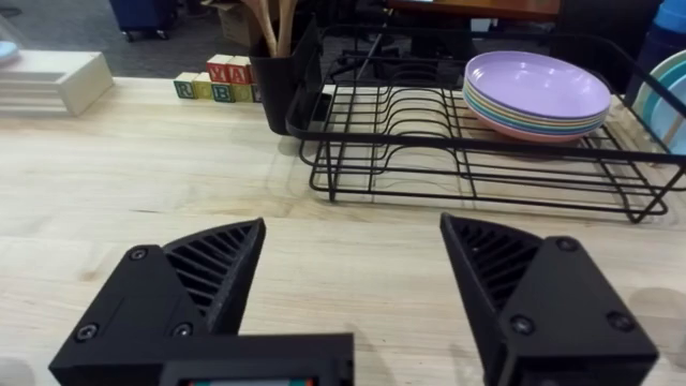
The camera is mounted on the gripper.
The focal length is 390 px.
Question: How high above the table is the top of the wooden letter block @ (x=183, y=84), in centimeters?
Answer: 2.9 cm

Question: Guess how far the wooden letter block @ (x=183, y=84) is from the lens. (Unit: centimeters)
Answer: 59.4 cm

